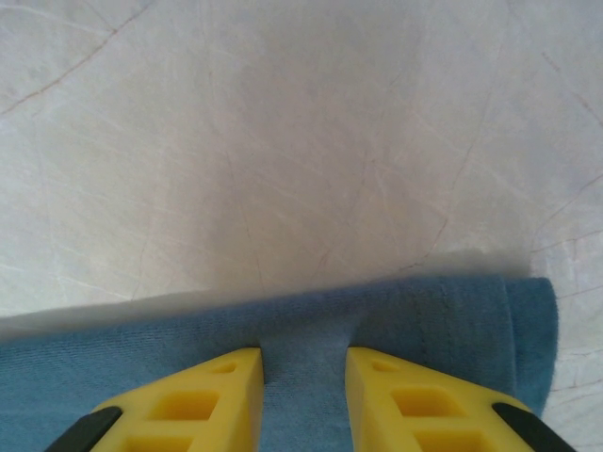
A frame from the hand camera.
camera view, up or down, to get the fingers pointed at the cloth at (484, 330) Up
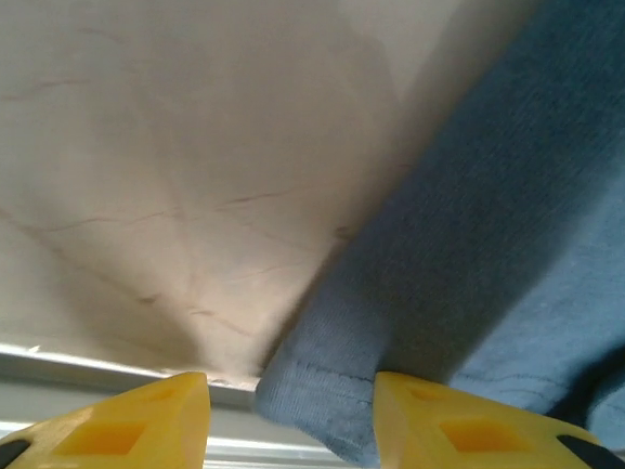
camera view, up or down, to get the fingers pointed at the cloth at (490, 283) Up
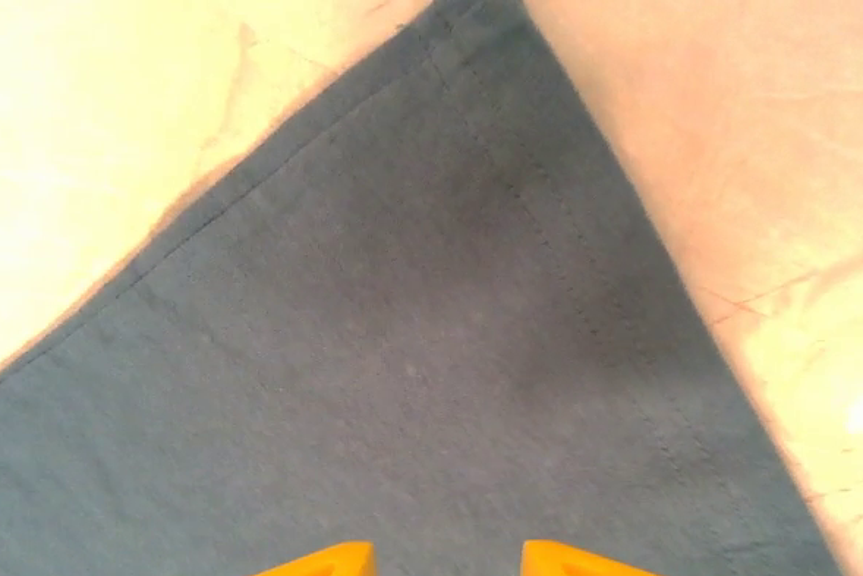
camera view, up or down, to get the fingers pointed at the cloth at (419, 337) Up
